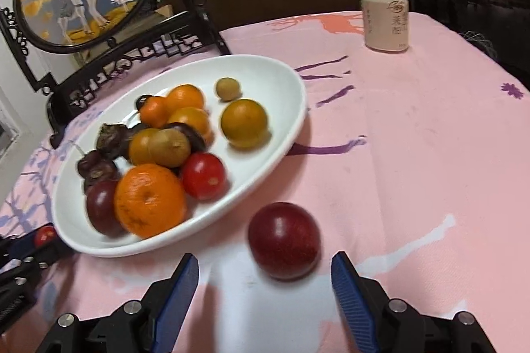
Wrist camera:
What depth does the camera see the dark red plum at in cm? 10.9 centimeters
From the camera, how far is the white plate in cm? 22.4 centimeters
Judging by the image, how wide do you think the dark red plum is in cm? 3.4 centimeters
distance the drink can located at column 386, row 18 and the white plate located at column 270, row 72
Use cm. 17.5 centimeters
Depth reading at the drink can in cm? 22.9 centimeters
